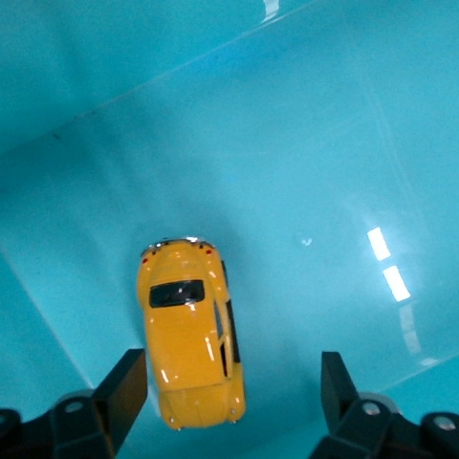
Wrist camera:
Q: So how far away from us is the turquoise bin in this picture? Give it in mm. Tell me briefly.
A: In this image, the depth of the turquoise bin is roughly 130 mm.
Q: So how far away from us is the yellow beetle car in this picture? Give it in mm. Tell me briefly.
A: In this image, the depth of the yellow beetle car is roughly 174 mm.
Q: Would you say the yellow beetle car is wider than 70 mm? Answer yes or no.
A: No
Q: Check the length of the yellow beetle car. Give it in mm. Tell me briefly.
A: Taking its longest dimension, the yellow beetle car measures about 96 mm.
